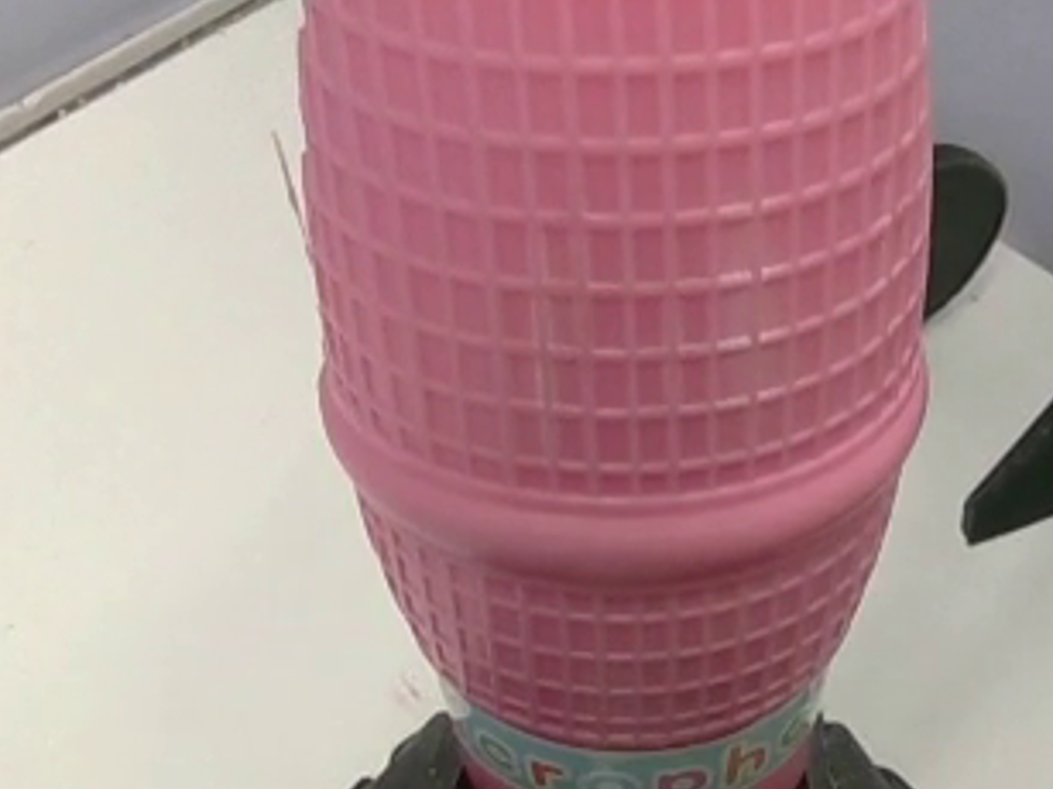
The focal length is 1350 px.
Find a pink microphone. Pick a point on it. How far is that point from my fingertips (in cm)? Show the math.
Where the fingertips would meet: pixel (651, 755), depth ≈ 14.9 cm
Pink microphone: pixel (619, 29), depth ≈ 7.1 cm
Forward = object depth − fingertip depth = 7.1 − 14.9 = -7.8 cm
Right of the fingertips ≈ 0.2 cm
Down from the fingertips ≈ -4.8 cm
Total distance = √(forward² + right² + down²) = √((-7.8)² + 0.2² + (-4.8)²) = 9.2 cm
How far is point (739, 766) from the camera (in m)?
0.113
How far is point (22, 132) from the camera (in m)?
0.620
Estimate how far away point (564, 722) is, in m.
0.105
